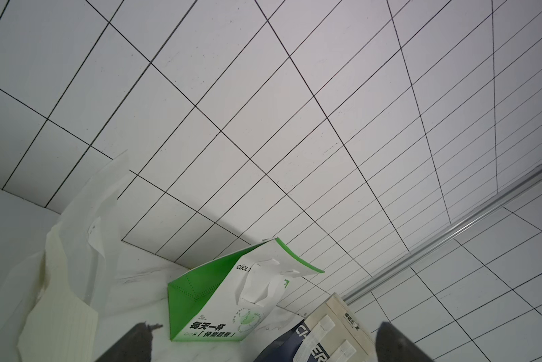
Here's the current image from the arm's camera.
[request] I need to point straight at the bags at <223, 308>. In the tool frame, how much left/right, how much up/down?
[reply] Move the gripper 6.4 centimeters left and 27.2 centimeters down.
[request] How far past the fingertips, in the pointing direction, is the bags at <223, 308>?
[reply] Roughly 23.9 centimeters.
